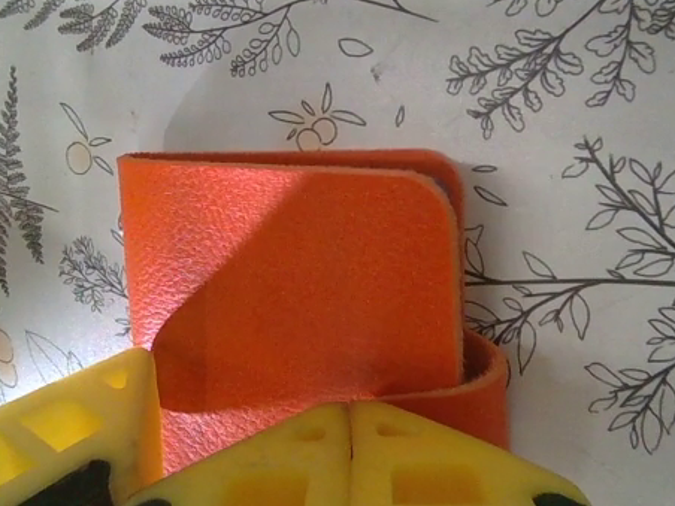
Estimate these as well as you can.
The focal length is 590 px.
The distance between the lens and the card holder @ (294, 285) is 10.0 cm.
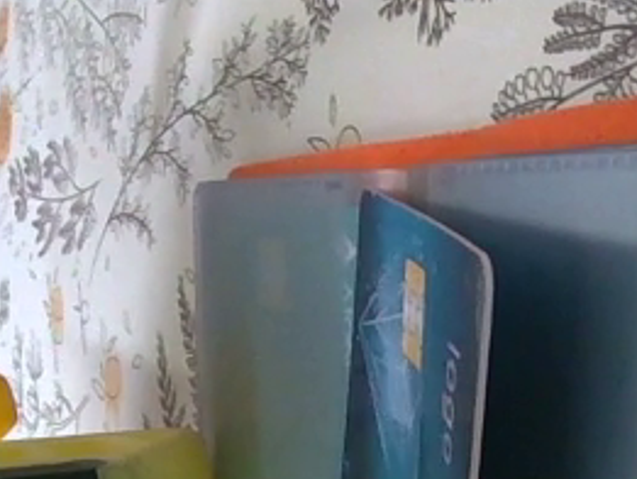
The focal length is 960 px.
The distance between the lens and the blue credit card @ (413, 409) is 10.4 cm.
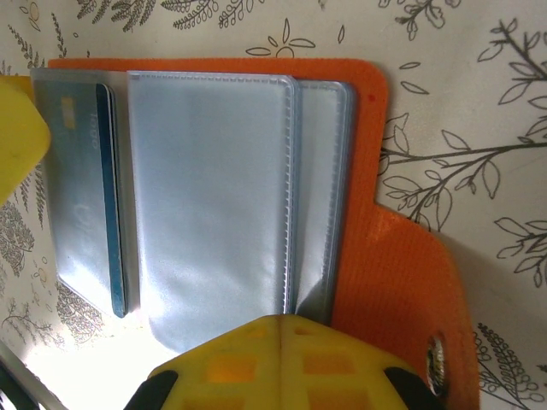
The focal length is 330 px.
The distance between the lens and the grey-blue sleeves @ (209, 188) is 9.1 cm.
